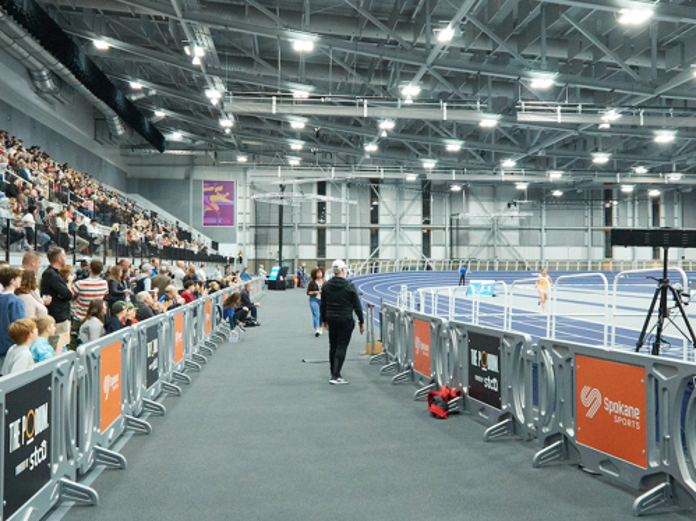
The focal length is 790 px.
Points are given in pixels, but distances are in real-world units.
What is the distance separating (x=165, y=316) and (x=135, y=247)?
58.6 ft

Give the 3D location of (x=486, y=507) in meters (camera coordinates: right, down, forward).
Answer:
(1.04, 1.82, 6.07)

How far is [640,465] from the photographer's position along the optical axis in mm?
6242

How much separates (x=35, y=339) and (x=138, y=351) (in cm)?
272

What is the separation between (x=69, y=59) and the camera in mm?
24950

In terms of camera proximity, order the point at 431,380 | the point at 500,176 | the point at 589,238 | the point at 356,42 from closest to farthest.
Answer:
the point at 431,380 → the point at 356,42 → the point at 500,176 → the point at 589,238

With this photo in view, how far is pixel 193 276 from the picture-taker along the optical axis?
2009 centimetres

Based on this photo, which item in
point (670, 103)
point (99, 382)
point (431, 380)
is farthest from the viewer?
point (670, 103)

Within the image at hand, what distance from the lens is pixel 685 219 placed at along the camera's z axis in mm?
65316

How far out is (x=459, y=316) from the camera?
20.9 meters

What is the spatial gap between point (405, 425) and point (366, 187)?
52.1 meters

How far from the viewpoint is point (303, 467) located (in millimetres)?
7334

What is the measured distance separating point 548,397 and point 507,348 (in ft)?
3.17

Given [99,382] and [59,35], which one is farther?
[59,35]

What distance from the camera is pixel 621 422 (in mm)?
6527

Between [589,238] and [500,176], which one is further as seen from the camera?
[589,238]

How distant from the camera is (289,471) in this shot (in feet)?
23.6

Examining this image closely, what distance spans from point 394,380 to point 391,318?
2241mm

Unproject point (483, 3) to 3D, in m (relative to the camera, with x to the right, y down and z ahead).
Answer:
(3.61, -6.85, 20.40)

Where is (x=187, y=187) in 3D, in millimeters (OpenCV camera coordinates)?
(-10932, -5173, 54937)

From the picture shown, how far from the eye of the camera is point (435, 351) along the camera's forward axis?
10871 millimetres

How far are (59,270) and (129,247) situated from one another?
1741cm

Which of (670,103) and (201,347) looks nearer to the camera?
(201,347)
